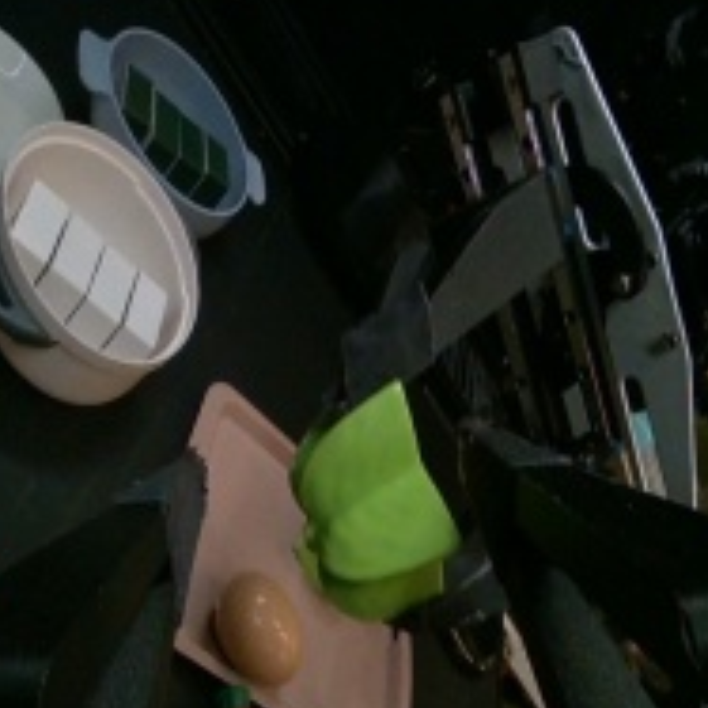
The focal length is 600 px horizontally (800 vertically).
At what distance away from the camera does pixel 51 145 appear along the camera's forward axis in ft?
0.962

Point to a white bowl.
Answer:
(73, 255)

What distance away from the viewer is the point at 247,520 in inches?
14.68

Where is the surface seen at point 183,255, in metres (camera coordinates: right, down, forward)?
(-0.099, -0.043, 0.341)

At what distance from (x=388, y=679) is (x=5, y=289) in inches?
12.30

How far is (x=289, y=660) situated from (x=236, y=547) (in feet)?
0.209

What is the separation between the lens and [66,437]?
29.9cm

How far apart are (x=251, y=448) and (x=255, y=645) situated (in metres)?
0.111

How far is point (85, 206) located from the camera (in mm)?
317

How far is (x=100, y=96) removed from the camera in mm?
337

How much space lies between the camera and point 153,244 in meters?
0.338

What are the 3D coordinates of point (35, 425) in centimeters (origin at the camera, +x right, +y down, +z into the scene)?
(-16.0, 2.7, 28.9)

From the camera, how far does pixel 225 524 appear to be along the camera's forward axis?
1.173 feet

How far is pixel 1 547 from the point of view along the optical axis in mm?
258

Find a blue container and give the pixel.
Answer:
(172, 123)

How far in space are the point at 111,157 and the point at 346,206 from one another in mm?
250
